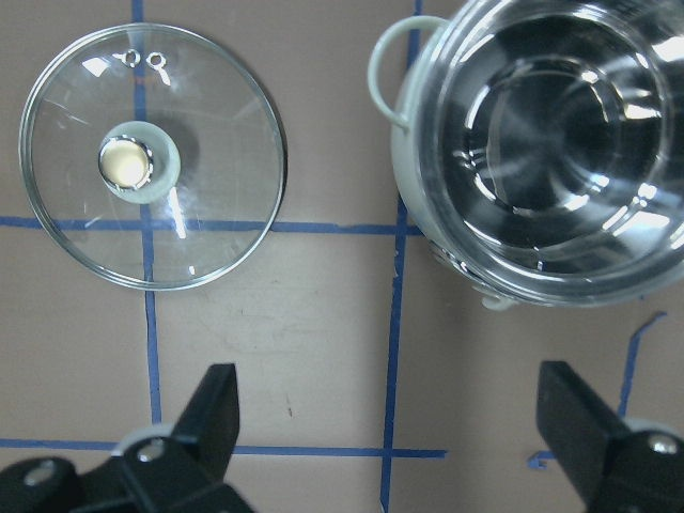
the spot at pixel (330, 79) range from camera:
44 centimetres
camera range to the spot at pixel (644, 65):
38 centimetres
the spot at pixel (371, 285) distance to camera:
48 centimetres
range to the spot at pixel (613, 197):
41 centimetres
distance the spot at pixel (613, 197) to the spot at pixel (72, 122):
47 centimetres
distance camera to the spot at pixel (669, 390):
51 centimetres
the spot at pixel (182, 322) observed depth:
49 centimetres
